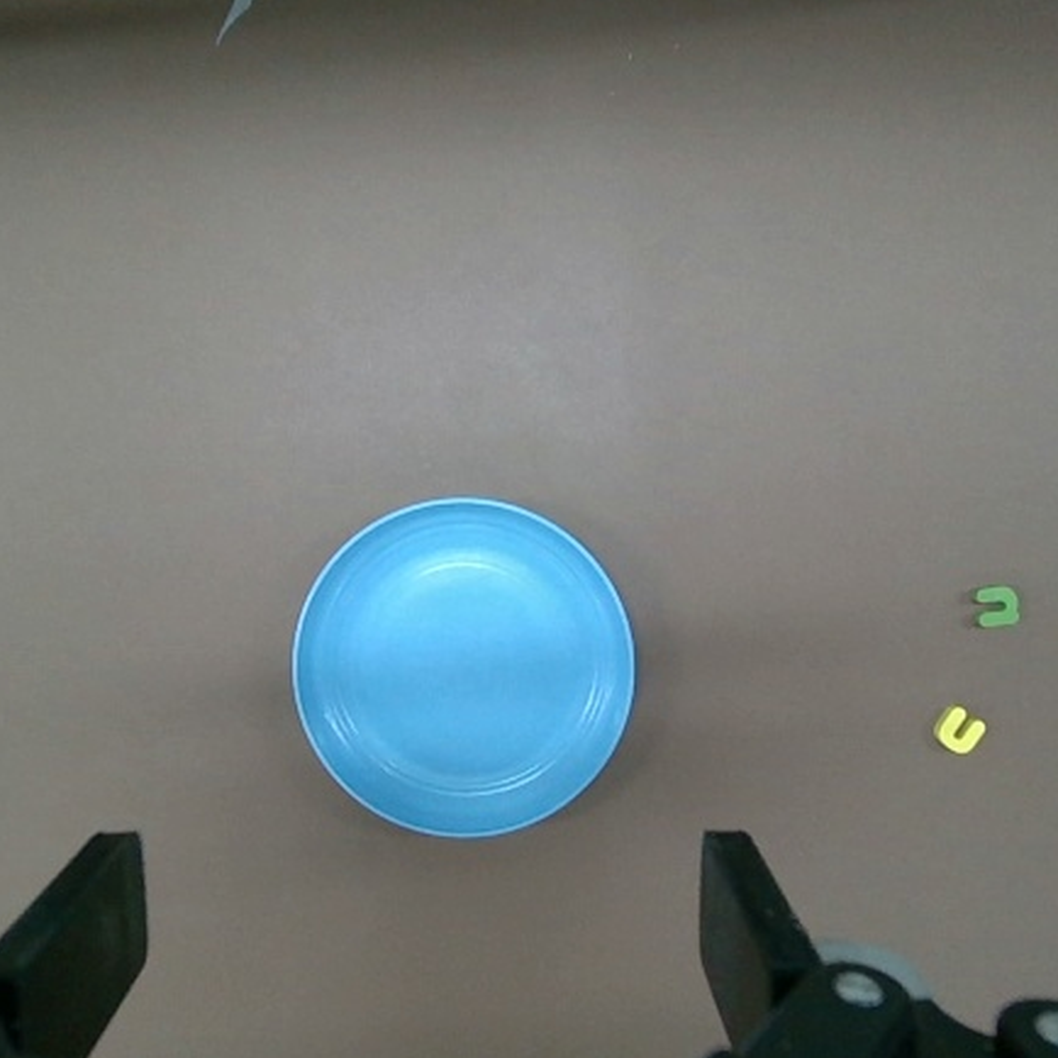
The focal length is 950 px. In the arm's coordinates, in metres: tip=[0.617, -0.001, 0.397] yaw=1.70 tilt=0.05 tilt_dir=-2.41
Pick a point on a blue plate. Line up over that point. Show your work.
Blue plate: at (464, 649)
Going straight down, the gripper lands at: (489, 569)
Offset right in the image ≈ -0.016 m
Offset up in the image ≈ -0.047 m
Image right, in the arm's axes = (cos(yaw), sin(yaw)) = (cos(1.70), sin(1.70)) = (-0.129, 0.992)
Image up, in the arm's axes = (-sin(yaw), cos(yaw)) = (-0.992, -0.129)
Move = offset right × image right + offset up × image up = -0.016 × (-0.129, 0.992) + (-0.047) × (-0.992, -0.129) = (0.049, -0.010) m
Target = tip + move = (0.617, -0.001) + (0.049, -0.010) = (0.666, -0.011) m
Length of the move = √(0.049² + (-0.010)²) = 0.050 m
Already lined up (within 0.02 m)? 0.050 ≥ 0.02, so no
